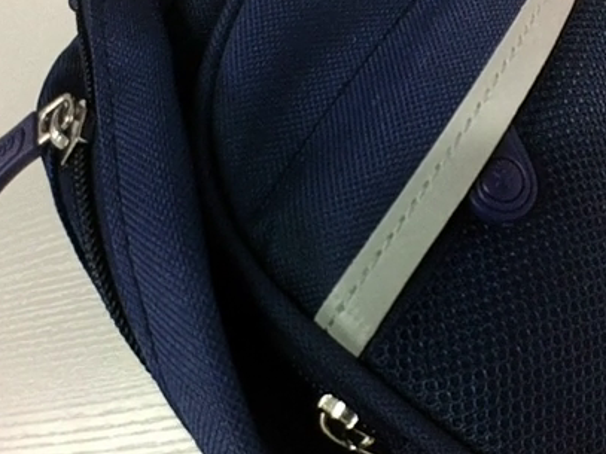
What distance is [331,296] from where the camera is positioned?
0.267ft

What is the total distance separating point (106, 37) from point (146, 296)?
0.166 ft

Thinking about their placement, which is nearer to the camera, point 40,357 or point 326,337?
point 326,337

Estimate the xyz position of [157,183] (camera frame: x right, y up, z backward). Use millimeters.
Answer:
(-24, 7, -82)

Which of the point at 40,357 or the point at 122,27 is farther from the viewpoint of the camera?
the point at 40,357

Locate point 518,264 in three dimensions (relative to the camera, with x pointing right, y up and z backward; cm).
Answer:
(3.7, -0.6, -8.3)

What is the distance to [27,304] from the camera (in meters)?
0.199

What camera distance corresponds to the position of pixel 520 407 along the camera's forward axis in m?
0.076

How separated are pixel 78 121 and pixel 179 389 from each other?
50 mm

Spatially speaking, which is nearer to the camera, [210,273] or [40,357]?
[210,273]

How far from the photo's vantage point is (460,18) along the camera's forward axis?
95 mm

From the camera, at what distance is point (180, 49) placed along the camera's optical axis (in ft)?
0.327

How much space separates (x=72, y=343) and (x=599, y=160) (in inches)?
7.70

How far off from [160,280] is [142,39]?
0.048 m

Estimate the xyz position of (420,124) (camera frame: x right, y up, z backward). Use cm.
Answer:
(2.1, 1.8, -8.8)

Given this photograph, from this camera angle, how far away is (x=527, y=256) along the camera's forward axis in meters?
0.083

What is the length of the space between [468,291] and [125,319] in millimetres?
57

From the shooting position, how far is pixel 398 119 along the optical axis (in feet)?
0.294

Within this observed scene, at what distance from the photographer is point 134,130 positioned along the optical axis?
8.5cm

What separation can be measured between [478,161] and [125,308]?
6.3 cm

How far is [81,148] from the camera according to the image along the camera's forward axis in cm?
8.5
